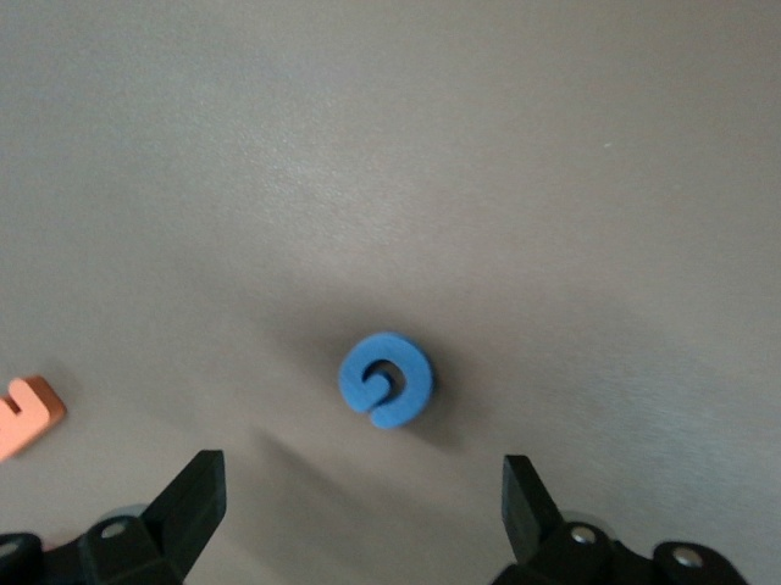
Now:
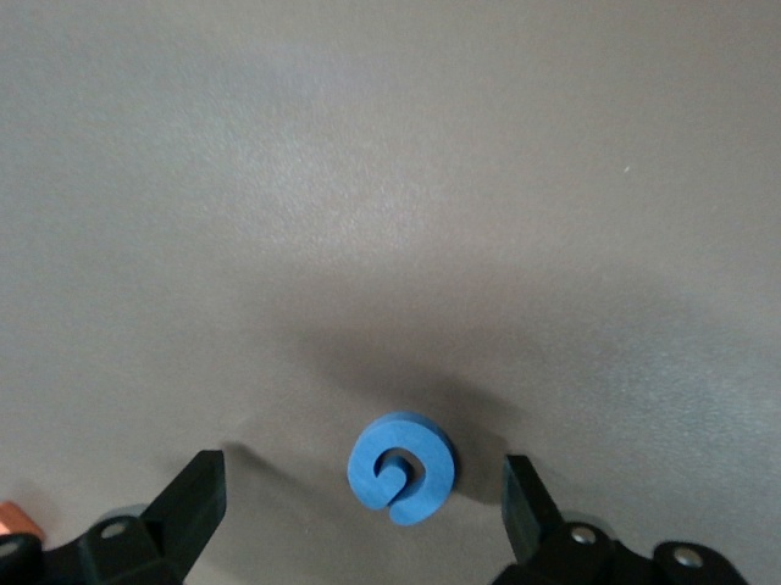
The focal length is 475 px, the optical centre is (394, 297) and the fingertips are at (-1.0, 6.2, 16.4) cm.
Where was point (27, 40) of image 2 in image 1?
out of view
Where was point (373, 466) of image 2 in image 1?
[362, 375]
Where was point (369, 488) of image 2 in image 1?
[355, 391]
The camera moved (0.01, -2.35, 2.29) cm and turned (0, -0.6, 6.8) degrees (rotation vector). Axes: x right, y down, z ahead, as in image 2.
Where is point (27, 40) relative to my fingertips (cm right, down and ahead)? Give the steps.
Match in image 1: out of view, so can't triangulate
Estimated depth ≈ 14.7 cm
Right of the camera = (x − centre x) × depth ÷ focal length = (27 − 394) × 14.7 ÷ 475 = -11.4 cm
Down from the camera = (y − centre y) × depth ÷ focal length = (40 − 297) × 14.7 ÷ 475 = -8.0 cm
From the fingertips = (right, down, depth) − fingertips = (-11.4, -8.0, 14.7) − (-1.0, 6.2, 16.4) = (-10.4, -14.2, -1.7) cm
Between the fingers? no
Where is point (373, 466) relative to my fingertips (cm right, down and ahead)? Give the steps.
Match in image 1: (362, 375)
Lens distortion: small
With the camera's turn undone = (362, 375) rotated by (0, 0.6, -6.8) degrees = (376, 378)
Disparity in y = 378 − 466 = -88 px
Pixels from centre = 378 − 297 = 81 px
Depth = (focal length × move down − pixels from centre × move ahead) ÷ disparity = (475 × (-2.35) − 81 × 2.29) ÷ (-88) = (-1116.25 − 185.49) ÷ (-88) = -1301.74 ÷ (-88) = 14.8 cm
Right of the camera = (x − centre x) × depth ÷ focal length = (373 − 394) × 14.8 ÷ 475 = -0.7 cm
Down from the camera = (y − centre y) × depth ÷ focal length = (466 − 297) × 14.8 ÷ 475 = 5.3 cm
From the fingertips = (right, down, depth) − fingertips = (-0.7, 5.3, 14.8) − (-1.0, 6.2, 16.4) = (0.3, -0.9, -1.6) cm
Between the fingers? maybe
